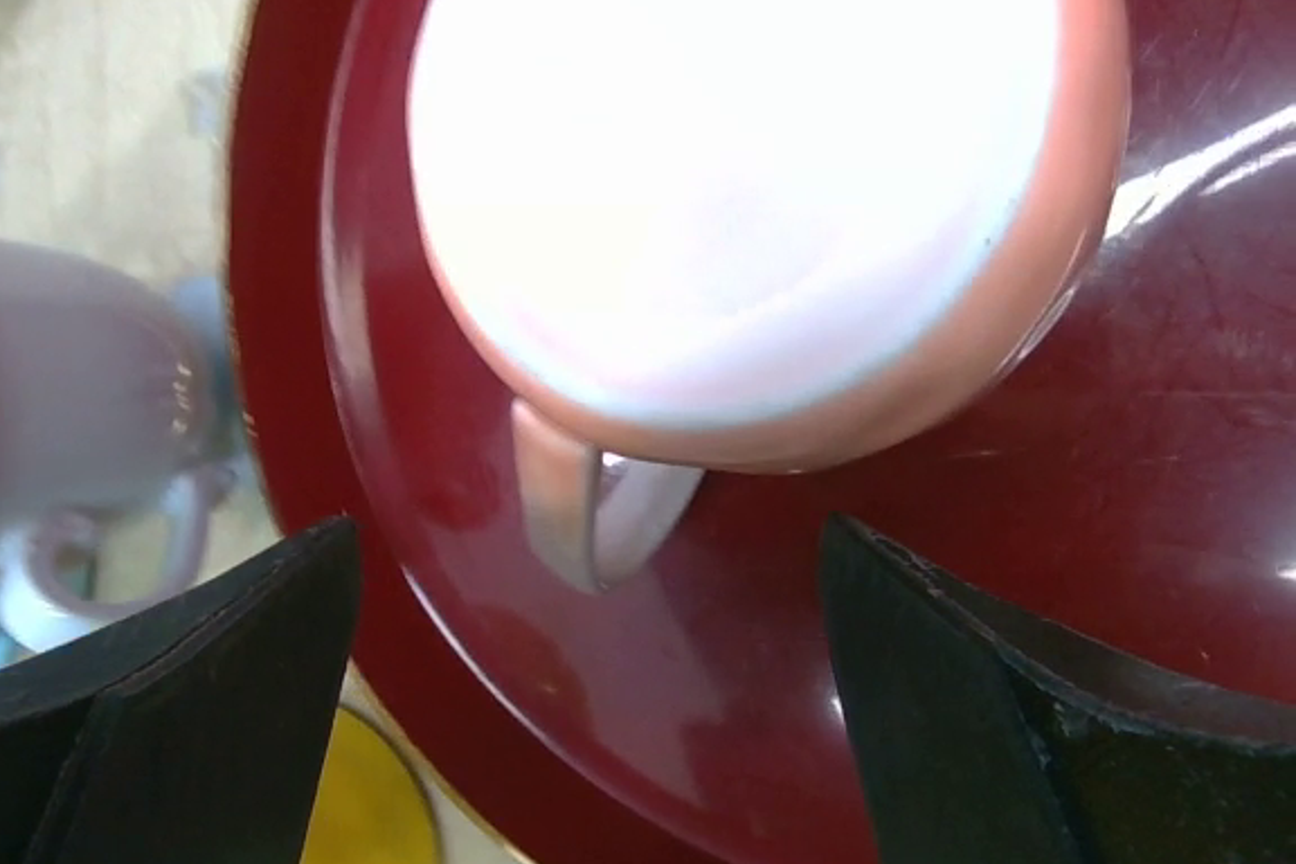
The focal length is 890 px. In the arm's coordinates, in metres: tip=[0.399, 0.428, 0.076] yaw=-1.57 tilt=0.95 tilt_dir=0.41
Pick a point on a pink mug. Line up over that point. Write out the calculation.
Pink mug: pixel (757, 151)
Where the gripper would land: (695, 512)
Offset right in the image ~ 0.045 m
Offset up in the image ~ 0.048 m
Image right, in the arm's axes = (cos(yaw), sin(yaw)) = (cos(-1.57), sin(-1.57)) = (0.001, -1.000)
Image up, in the arm's axes = (-sin(yaw), cos(yaw)) = (1.000, 0.001)
Move = offset right * image right + offset up * image up = 0.045 * (0.001, -1.000) + 0.048 * (1.000, 0.001) = (0.048, -0.045) m
Target = tip + move = (0.399, 0.428) + (0.048, -0.045) = (0.447, 0.383) m
Length of the move = sqrt(0.048**2 + (-0.045)**2) = 0.066 m
Lined up before the move (within 0.02 m)? 0.066 >= 0.02, so no
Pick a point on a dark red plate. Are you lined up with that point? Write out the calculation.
Dark red plate: pixel (1072, 523)
Where the gripper would land: (695, 512)
Offset right in the image ~ 0.072 m
Offset up in the image ~ 0.001 m
Image right, in the arm's axes = (cos(yaw), sin(yaw)) = (cos(-1.57), sin(-1.57)) = (0.001, -1.000)
Image up, in the arm's axes = (-sin(yaw), cos(yaw)) = (1.000, 0.001)
Move = offset right * image right + offset up * image up = 0.072 * (0.001, -1.000) + 0.001 * (1.000, 0.001) = (0.001, -0.072) m
Target = tip + move = (0.399, 0.428) + (0.001, -0.072) = (0.400, 0.356) m
Length of the move = sqrt(0.001**2 + (-0.072)**2) = 0.072 m
Lined up (within 0.02 m)? 0.072 >= 0.02, so no
